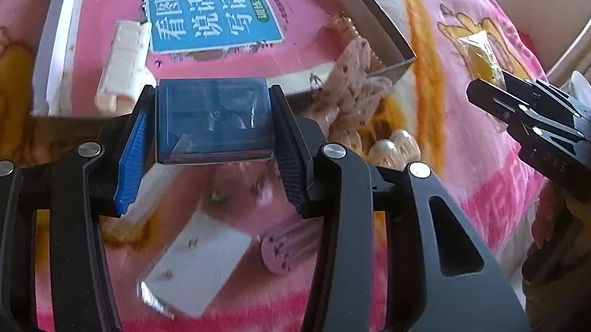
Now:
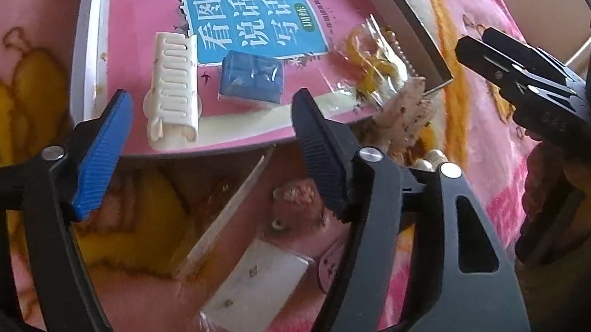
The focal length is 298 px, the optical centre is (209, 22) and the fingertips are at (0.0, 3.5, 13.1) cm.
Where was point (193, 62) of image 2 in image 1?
[144, 45]
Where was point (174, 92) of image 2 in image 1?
[121, 67]
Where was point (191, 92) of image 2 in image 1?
[137, 69]
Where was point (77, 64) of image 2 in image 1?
[42, 48]
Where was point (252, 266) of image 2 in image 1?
[192, 237]
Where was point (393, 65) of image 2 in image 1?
[348, 48]
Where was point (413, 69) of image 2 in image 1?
[372, 51]
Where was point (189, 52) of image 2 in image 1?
[141, 36]
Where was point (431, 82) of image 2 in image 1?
[390, 61]
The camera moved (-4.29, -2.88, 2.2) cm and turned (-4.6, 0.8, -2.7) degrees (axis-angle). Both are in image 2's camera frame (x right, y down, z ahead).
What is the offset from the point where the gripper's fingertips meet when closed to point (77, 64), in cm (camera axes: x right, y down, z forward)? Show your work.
Same point in image 1: (42, 48)
Lens distortion: significant, but it mostly cancels in the depth
Corrected for the turn = (42, 48) rotated by (4.6, -0.8, 2.7) degrees = (36, 16)
Parallax in y = 16 - 64 = -48 px
Pixels from centre = 16 - 22 = -6 px
Depth = (focal length * move down - pixels from centre * move ahead) / parallax = (298 * (-2.88) - (-6) * 2.2) / (-48) = (-858.24 - (-13.2)) / (-48) = -845.04 / (-48) = 17.6 cm
Right of the camera ~ -8.4 cm
Down from the camera ~ 2.7 cm
From the fingertips = (right, down, depth) - fingertips = (-8.4, 2.7, 17.6) - (0.0, 3.5, 13.1) = (-8.4, -0.8, 4.5) cm
Would closing now pinch that exact spot? no
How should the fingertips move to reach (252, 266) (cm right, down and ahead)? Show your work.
Same point in image 1: (192, 237)
Lens distortion: too large to triangulate
Estimated depth ~ 12.9 cm
Right of the camera ~ 2.5 cm
Down from the camera ~ 14.2 cm
From the fingertips = (right, down, depth) - fingertips = (2.5, 14.2, 12.9) - (0.0, 3.5, 13.1) = (2.5, 10.7, -0.2) cm
Would closing now pinch that exact spot? no
